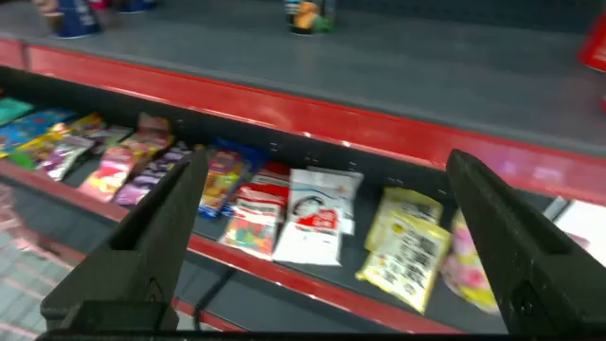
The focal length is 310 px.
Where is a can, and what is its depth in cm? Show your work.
Pixel: (310, 14)
Endpoints: (286, 17), (333, 17)
Size in the image = 333 − 286 = 47 px
True size ≈ 6.9 cm
Distance = focal length × true size ÷ size in the image = 310 × 6.9 ÷ 47 = 45.5 cm
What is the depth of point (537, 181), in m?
0.286
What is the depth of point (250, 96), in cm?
35.6
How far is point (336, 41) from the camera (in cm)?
45.6
